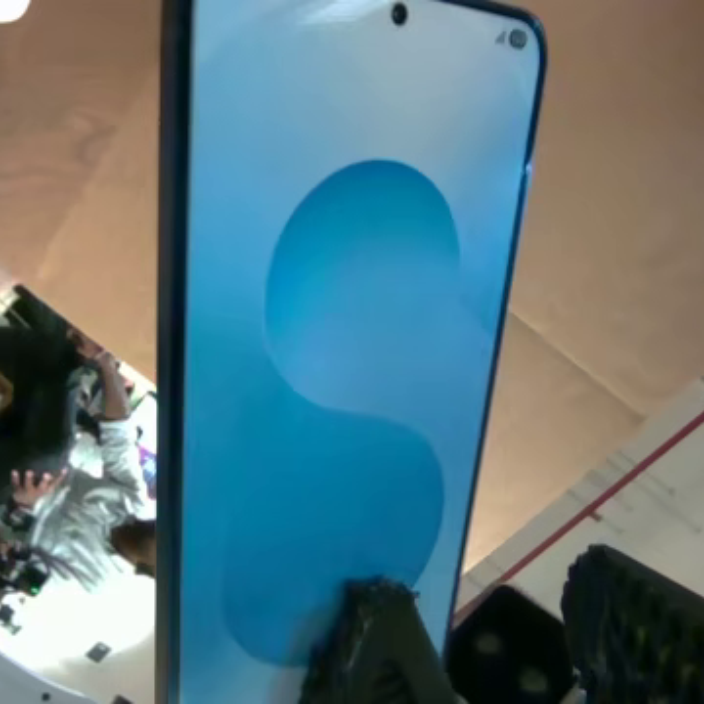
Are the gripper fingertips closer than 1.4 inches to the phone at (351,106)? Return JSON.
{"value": false}
